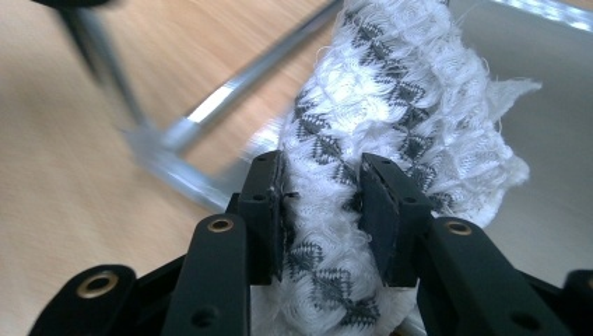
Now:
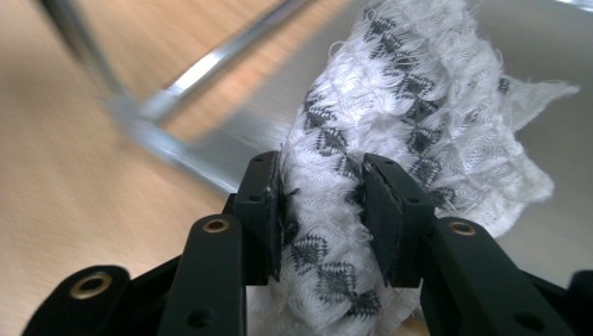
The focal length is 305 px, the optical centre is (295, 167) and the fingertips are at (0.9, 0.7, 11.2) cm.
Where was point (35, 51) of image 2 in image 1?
[51, 68]
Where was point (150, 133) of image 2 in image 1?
[171, 165]
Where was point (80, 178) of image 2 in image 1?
[102, 210]
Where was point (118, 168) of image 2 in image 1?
[139, 202]
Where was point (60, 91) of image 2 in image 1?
[80, 113]
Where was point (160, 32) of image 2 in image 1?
[181, 51]
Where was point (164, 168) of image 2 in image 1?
[186, 202]
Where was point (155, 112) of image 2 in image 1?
[177, 141]
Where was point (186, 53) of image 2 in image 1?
[210, 74]
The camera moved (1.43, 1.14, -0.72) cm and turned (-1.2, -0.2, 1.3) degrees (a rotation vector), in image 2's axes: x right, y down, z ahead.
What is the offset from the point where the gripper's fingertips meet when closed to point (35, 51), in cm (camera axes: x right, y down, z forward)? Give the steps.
Match in image 1: (51, 68)
Lens distortion: small
With the camera's turn undone = (51, 68) rotated by (1.2, 0.2, -1.3) degrees = (49, 67)
Disparity in y = 67 - 51 = 16 px
Pixels from centre = 67 - 167 = -100 px
Depth = (focal length * move down - pixels from centre * move ahead) / disparity = (305 * 1.14 - (-100) * (-0.72)) / 16 = (347.7 - 72) / 16 = 275.7 / 16 = 17.2 cm
Right of the camera = (x - centre x) * depth / focal length = (35 - 295) * 17.2 / 305 = -14.7 cm
Down from the camera = (y - centre y) * depth / focal length = (51 - 167) * 17.2 / 305 = -6.5 cm
Offset = (right, down, depth) - fingertips = (-14.7, -6.5, 17.2) - (0.9, 0.7, 11.2) = (-15.6, -7.2, 6.0) cm
If I closed now, would that point be between the fingertips? no
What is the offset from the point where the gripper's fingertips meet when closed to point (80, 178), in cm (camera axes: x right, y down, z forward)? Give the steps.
Match in image 1: (102, 210)
Lens distortion: small
With the camera's turn undone = (102, 210) rotated by (1.2, 0.2, -1.3) degrees = (105, 208)
Disparity in y = 208 - 178 = 30 px
Pixels from centre = 208 - 167 = 41 px
Depth = (focal length * move down - pixels from centre * move ahead) / disparity = (305 * 1.14 - 41 * (-0.72)) / 30 = (347.7 - (-29.52)) / 30 = 377.22 / 30 = 12.6 cm
Right of the camera = (x - centre x) * depth / focal length = (80 - 295) * 12.6 / 305 = -8.9 cm
Down from the camera = (y - centre y) * depth / focal length = (178 - 167) * 12.6 / 305 = 0.5 cm
Offset = (right, down, depth) - fingertips = (-8.9, 0.5, 12.6) - (0.9, 0.7, 11.2) = (-9.8, -0.2, 1.4) cm
If I closed now, would that point be between the fingertips? no
